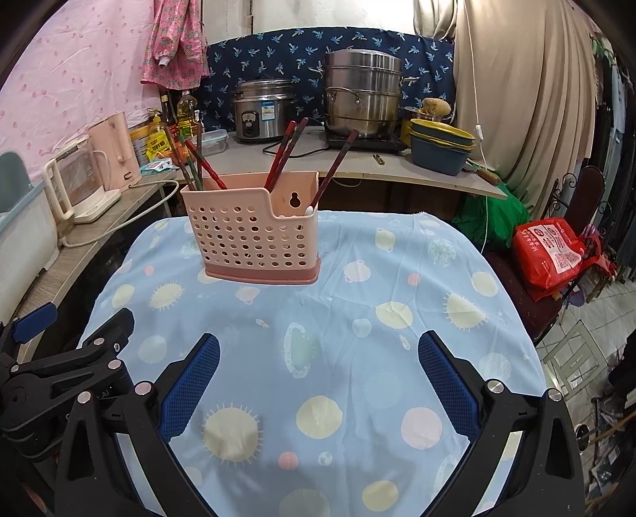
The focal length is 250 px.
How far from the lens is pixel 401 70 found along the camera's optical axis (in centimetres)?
60.0

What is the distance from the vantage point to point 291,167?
0.649 metres

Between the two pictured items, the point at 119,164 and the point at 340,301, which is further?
the point at 119,164

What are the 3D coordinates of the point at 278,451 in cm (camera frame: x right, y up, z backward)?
(-4.1, -18.0, -18.9)

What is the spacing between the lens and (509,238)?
75.1 centimetres

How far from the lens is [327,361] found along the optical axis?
0.876 ft

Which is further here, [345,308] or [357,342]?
[345,308]

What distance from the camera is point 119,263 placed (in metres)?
0.540

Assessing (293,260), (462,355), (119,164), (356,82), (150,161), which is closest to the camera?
(462,355)

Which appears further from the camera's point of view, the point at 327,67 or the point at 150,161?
the point at 150,161

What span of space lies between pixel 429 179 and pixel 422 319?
1.610 feet

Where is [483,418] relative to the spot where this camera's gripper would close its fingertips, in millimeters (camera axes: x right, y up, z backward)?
(47, -8, 79)

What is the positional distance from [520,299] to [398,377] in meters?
0.775

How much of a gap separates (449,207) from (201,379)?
3.034 feet

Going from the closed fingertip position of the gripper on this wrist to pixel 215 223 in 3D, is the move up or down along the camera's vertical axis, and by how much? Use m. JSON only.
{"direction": "up", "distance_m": 0.096}

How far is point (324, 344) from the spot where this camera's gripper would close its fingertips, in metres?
0.163

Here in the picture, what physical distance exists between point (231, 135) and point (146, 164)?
50.1 centimetres

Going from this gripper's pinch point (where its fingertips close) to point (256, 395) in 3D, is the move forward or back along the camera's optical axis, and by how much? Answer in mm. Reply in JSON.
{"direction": "forward", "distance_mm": 106}

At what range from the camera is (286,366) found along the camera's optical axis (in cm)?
26.3

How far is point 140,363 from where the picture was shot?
0.807ft

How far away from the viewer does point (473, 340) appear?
26.8 cm

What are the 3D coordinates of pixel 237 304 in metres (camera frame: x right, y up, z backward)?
(-0.114, -0.051, -0.327)

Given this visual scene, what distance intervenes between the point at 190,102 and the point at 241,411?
110.1 cm

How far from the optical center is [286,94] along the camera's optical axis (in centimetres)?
77.1

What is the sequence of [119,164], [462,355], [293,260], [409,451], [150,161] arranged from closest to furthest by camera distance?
[409,451]
[462,355]
[293,260]
[119,164]
[150,161]

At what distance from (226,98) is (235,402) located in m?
1.293

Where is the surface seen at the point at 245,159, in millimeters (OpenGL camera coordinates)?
(-241, 351, -721)
